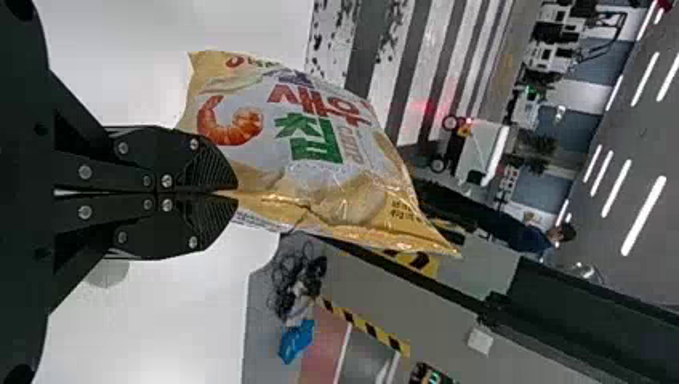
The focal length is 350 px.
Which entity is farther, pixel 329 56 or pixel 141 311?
pixel 329 56

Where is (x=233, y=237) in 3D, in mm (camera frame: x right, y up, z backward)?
(-169, -71, -526)

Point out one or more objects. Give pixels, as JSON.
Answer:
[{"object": "yellow bag", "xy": [303, 152]}]

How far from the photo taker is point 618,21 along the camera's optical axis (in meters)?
9.010

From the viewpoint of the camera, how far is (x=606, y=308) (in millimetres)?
1172

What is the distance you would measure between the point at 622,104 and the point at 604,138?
3.657 ft

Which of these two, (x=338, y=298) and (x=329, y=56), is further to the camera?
(x=338, y=298)

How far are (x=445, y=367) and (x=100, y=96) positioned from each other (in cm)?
240.1

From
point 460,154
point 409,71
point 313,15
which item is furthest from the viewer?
point 460,154

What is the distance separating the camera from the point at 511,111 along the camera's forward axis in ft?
27.024

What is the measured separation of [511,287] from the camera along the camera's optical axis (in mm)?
1310

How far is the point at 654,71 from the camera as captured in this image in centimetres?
755.1

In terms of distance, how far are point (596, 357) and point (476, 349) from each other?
1064 millimetres

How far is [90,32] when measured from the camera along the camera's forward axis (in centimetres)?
29.0

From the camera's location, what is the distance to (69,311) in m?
0.351

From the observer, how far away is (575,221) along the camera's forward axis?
31.345ft

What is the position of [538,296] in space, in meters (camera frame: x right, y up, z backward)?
(0.706, -0.388, -1.258)

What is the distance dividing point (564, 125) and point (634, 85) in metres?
3.694
